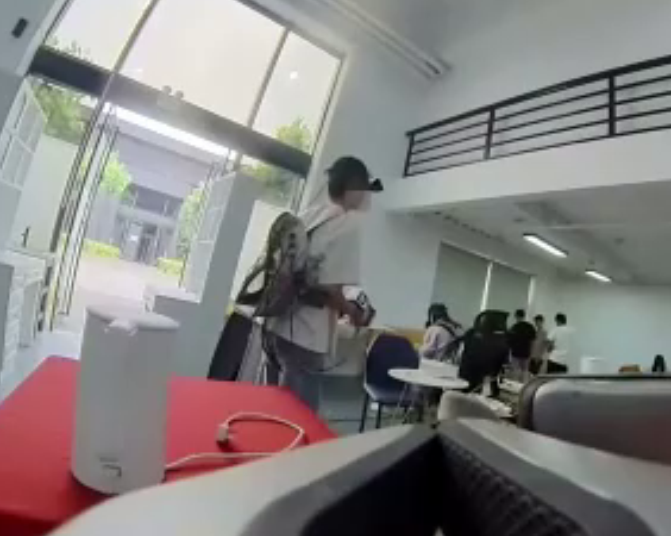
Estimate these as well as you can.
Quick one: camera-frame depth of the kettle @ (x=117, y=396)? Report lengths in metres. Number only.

0.37

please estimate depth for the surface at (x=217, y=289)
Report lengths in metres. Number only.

2.72

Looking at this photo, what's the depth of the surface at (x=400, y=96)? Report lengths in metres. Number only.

4.49

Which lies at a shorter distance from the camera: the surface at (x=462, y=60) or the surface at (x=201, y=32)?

surface at (x=201, y=32)

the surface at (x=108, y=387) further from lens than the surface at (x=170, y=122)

nope

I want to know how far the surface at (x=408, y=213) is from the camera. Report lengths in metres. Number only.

4.68

